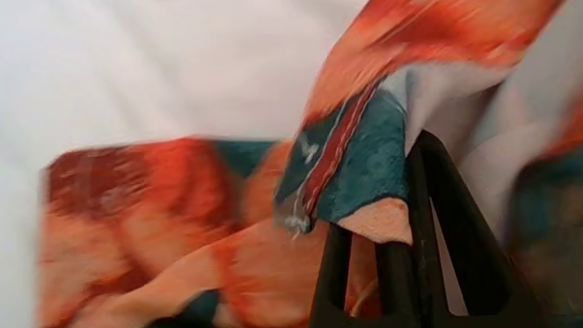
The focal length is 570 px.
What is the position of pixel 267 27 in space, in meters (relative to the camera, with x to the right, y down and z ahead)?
(-0.009, -0.054, 0.229)

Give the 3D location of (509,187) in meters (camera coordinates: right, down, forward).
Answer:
(0.069, 0.007, 0.174)

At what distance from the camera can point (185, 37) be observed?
9.03 inches

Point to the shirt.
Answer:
(349,171)

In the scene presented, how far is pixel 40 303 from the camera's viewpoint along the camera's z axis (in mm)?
192

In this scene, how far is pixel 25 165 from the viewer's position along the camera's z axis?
211mm

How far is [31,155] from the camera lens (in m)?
0.213

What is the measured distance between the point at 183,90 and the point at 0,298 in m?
0.094

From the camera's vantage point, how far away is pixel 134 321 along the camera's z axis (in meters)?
0.188

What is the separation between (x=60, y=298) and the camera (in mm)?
192

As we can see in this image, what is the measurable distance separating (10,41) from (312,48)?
0.118 m

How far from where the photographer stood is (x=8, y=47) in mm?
232

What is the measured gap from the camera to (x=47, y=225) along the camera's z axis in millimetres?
201

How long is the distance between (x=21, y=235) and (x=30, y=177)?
2.1 cm

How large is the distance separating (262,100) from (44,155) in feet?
0.262
